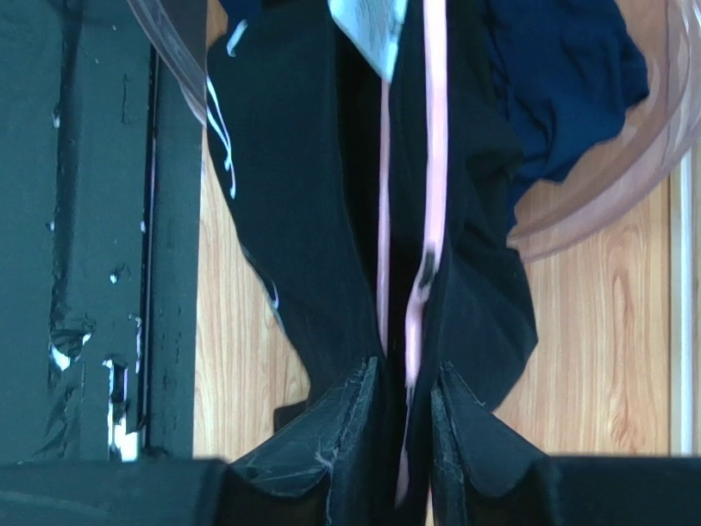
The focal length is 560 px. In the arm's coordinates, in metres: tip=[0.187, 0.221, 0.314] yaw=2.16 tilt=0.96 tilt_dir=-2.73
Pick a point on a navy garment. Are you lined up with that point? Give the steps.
Navy garment: at (562, 78)
Spot straight below the gripper: (316, 349)
Error right in the image ≈ 0.189 m
Error up in the image ≈ 0.215 m
Image right, in the arm's axes = (cos(yaw), sin(yaw)) = (cos(2.16), sin(2.16)) = (-0.556, 0.831)
Image up, in the arm's axes = (-sin(yaw), cos(yaw)) = (-0.831, -0.556)
Move = error right * image right + error up * image up = 0.189 * (-0.556, 0.831) + 0.215 * (-0.831, -0.556) = (-0.284, 0.038) m
Target = tip + move = (0.187, 0.221) + (-0.284, 0.038) = (-0.097, 0.259) m
Length of the move = sqrt((-0.284)^2 + 0.038^2) = 0.287 m
Lined up (within 0.02 m)? 0.287 >= 0.02, so no
